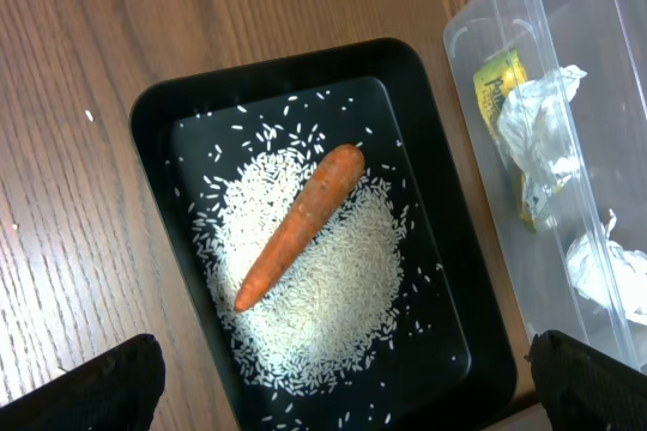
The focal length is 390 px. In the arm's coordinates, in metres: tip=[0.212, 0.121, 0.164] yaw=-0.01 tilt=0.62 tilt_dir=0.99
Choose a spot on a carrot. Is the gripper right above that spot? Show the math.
Carrot: at (330, 186)
Where the gripper would land: (251, 283)
Offset right in the image ≈ 0.047 m
Offset up in the image ≈ 0.061 m
Image right, in the arm's axes = (cos(yaw), sin(yaw)) = (cos(-0.01), sin(-0.01)) = (1.000, -0.010)
Image up, in the arm's axes = (-sin(yaw), cos(yaw)) = (0.010, 1.000)
Move = offset right × image right + offset up × image up = 0.047 × (1.000, -0.010) + 0.061 × (0.010, 1.000) = (0.048, 0.061) m
New position = tip + move = (0.212, 0.121) + (0.048, 0.061) = (0.260, 0.182) m
Distance to move = √(0.048² + 0.061²) = 0.078 m
Lined up (within 0.02 m)? 0.078 ≥ 0.02, so no
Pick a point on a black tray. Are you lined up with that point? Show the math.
Black tray: at (441, 389)
Where the gripper would land: (251, 283)
Offset right in the image ≈ 0.149 m
Offset up in the image ≈ -0.089 m
Image right, in the arm's axes = (cos(yaw), sin(yaw)) = (cos(-0.01), sin(-0.01)) = (1.000, -0.010)
Image up, in the arm's axes = (-sin(yaw), cos(yaw)) = (0.010, 1.000)
Move = offset right × image right + offset up × image up = 0.149 × (1.000, -0.010) + (-0.089) × (0.010, 1.000) = (0.148, -0.090) m
New position = tip + move = (0.212, 0.121) + (0.148, -0.090) = (0.360, 0.031) m
Distance to move = √(0.148² + (-0.090)²) = 0.173 m
Lined up (within 0.02 m)? 0.173 ≥ 0.02, so no
